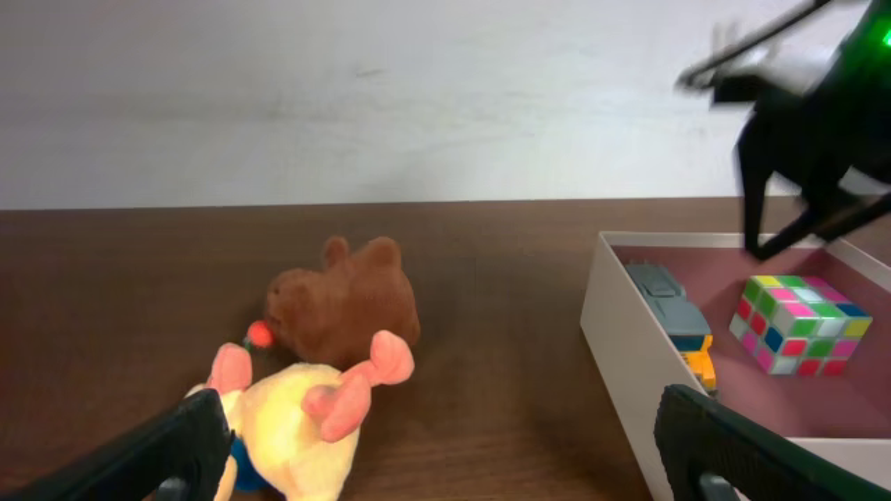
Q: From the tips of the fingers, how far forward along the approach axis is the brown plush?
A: That'd be 20.3cm.
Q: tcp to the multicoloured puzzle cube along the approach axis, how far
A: The multicoloured puzzle cube is 19.6cm ahead.
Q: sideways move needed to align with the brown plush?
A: Around 7.7cm left.
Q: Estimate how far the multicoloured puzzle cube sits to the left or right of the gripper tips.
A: Should be 25.5cm right.
